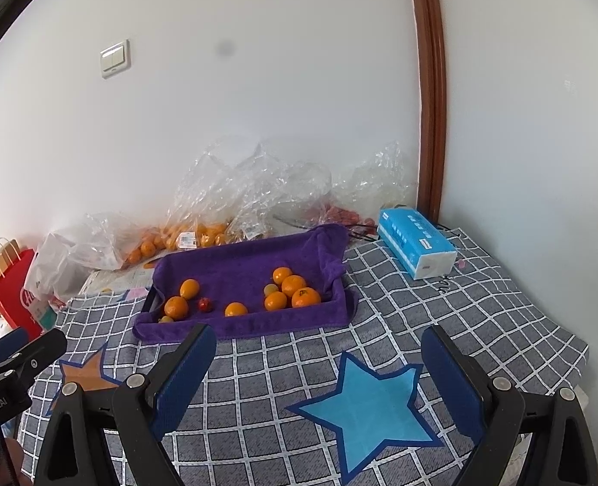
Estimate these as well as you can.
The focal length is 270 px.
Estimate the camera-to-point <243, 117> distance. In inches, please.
~22.1 in

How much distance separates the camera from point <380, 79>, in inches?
~21.8 in

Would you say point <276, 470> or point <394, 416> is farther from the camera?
point <394, 416>

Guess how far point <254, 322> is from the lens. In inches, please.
~13.8 in

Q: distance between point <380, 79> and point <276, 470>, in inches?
~30.2 in

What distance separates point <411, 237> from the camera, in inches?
~16.5 in

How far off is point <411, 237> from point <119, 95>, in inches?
~28.9 in

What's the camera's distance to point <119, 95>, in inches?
~18.5 in

